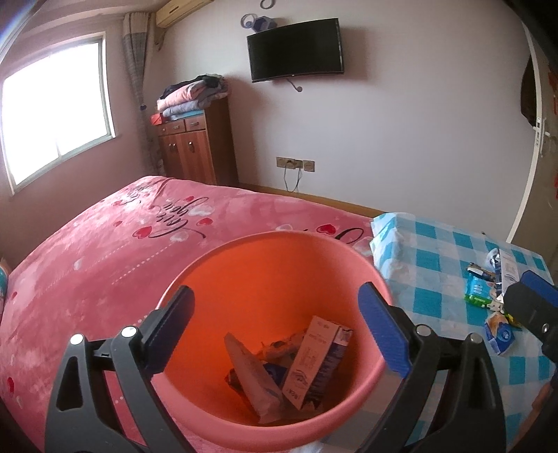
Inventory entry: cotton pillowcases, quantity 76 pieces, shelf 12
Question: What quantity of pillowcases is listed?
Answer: The entry lists 76 pillowcases.

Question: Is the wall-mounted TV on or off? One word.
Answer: Off

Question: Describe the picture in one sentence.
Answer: A gripper's dark fingers reach toward an orange basin holding a few packages, in a bedroom with a pink floral bedspread, a wooden cabinet and a wall-mounted TV.

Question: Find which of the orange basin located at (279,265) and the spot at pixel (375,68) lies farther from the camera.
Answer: The spot at pixel (375,68).

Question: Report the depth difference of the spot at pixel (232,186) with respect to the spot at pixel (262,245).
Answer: ~184 centimeters.

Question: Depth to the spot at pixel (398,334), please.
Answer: ~6 centimeters.

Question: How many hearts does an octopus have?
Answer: Three hearts

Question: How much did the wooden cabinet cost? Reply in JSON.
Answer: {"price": null, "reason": "can't tell from the photo"}

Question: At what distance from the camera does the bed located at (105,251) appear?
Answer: ~63 centimeters.

